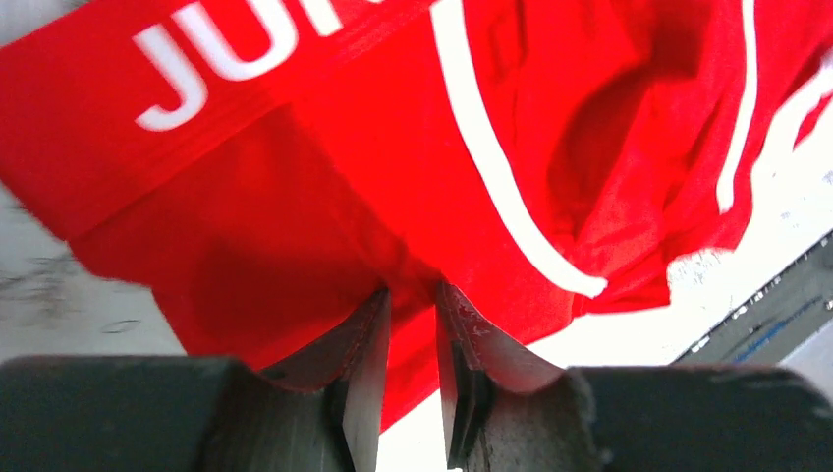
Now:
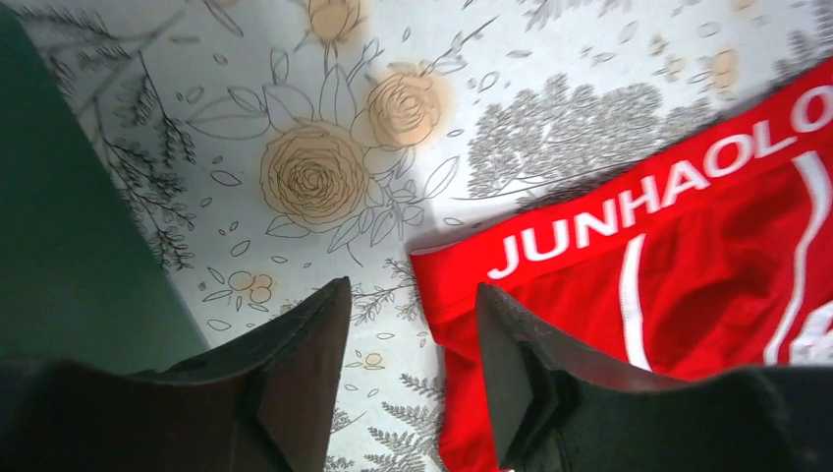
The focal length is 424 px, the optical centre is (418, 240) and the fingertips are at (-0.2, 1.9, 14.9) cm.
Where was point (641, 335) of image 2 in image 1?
[519, 193]
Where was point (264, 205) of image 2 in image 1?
out of view
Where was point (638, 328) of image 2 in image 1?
[511, 184]
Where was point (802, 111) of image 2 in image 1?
out of view
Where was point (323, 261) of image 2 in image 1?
out of view
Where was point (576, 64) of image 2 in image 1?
out of view
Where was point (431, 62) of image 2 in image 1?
out of view
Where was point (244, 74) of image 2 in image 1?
out of view
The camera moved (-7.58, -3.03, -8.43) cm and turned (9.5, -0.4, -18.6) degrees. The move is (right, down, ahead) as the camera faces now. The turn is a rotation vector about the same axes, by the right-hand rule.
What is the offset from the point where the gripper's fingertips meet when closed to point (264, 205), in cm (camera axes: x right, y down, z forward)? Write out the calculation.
Match in image 1: out of view, so can't triangulate
Depth: about 15.6 cm
Right of the camera = (x - centre x) * depth / focal length = (264 - 418) * 15.6 / 424 = -5.7 cm
Down from the camera = (y - centre y) * depth / focal length = (205 - 240) * 15.6 / 424 = -1.3 cm
From the fingertips = (right, down, depth) - fingertips = (-5.7, -1.3, 15.6) - (-0.2, 1.9, 14.9) = (-5.5, -3.2, 0.7) cm
If I closed now, would that point be between the fingertips? no
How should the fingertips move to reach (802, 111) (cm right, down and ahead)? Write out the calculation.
Match in image 1: out of view, so can't triangulate
Depth: about 19.3 cm
Right of the camera: about 17.7 cm
Down from the camera: about -5.9 cm
From the fingertips = (right, down, depth) - fingertips = (17.7, -5.9, 19.3) - (-0.2, 1.9, 14.9) = (17.9, -7.8, 4.4) cm
If I closed now, would that point be between the fingertips? no
